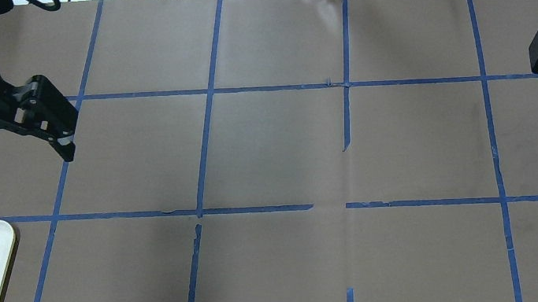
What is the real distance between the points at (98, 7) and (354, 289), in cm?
77.0
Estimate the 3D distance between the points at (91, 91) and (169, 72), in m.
0.144
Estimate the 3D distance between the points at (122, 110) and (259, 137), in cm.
26.0
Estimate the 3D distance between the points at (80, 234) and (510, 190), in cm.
69.5
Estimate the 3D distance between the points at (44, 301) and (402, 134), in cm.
62.6
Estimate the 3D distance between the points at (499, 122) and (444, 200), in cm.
18.0
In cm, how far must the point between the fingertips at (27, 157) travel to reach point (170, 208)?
33.2
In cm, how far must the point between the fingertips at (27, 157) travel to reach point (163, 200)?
33.5
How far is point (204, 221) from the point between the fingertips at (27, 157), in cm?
33.7
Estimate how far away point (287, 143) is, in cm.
93.9
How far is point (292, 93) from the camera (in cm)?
98.2
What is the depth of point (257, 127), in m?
0.953
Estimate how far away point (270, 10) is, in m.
1.062
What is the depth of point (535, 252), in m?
0.835
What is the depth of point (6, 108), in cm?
49.2
